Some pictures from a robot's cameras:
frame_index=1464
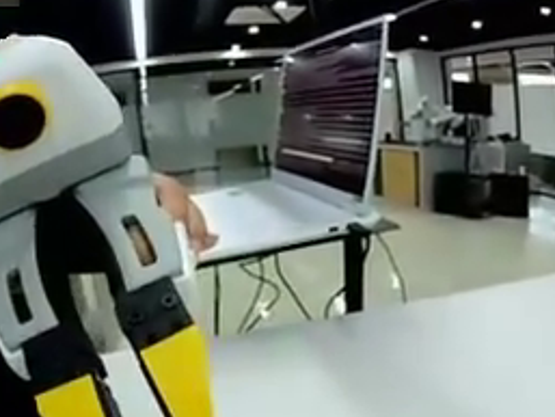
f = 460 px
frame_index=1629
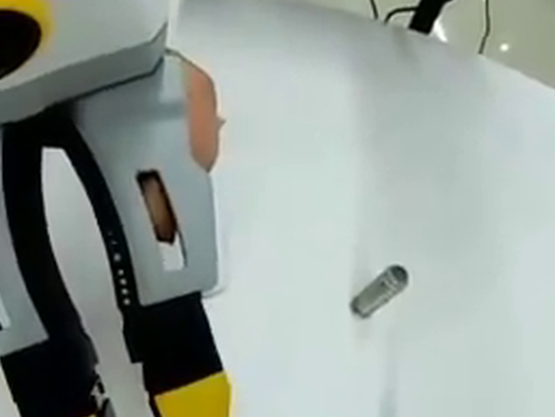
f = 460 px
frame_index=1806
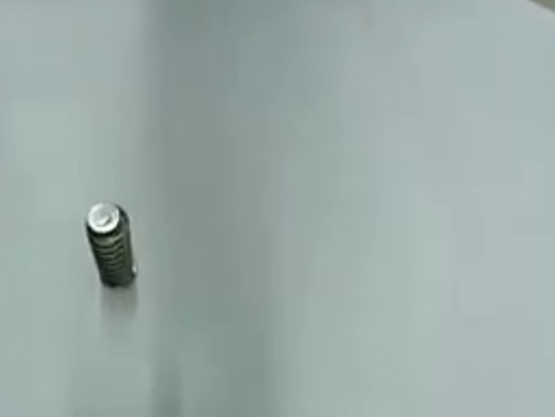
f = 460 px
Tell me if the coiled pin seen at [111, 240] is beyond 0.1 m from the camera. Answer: Yes.
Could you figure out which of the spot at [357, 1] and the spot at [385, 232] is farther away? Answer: spot at [357, 1]
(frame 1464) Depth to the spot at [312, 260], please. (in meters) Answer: 3.40
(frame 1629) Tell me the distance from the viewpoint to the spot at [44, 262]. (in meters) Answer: 0.11
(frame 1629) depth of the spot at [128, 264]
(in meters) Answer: 0.11
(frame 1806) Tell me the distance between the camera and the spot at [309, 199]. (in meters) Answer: 0.24
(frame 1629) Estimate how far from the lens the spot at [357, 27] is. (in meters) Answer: 0.48
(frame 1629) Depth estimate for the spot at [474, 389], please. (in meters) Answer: 0.29
